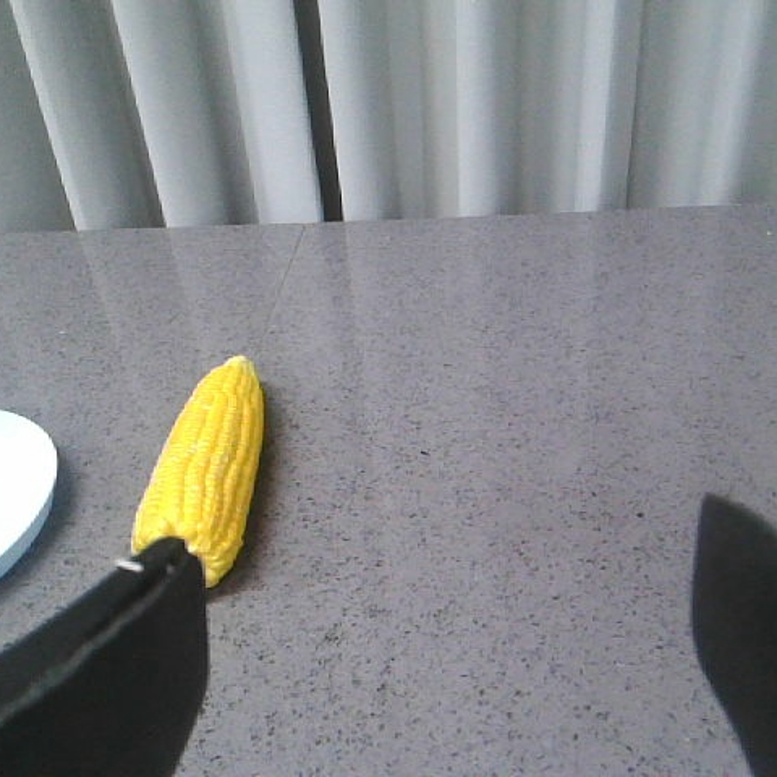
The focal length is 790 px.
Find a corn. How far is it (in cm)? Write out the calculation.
Pixel: (196, 497)
Opposite edges: (164, 447), (253, 482)
Size in pixels = sqrt((253 - 164)^2 + (482 - 447)^2) = 96 px
Physical size ≈ 4.8 cm
Depth = focal length * physical size / size in pixels = 790 * 4.8 / 96 = 39.5 cm
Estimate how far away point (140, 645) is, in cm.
9.3
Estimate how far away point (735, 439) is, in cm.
46.6
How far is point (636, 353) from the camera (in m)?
0.549
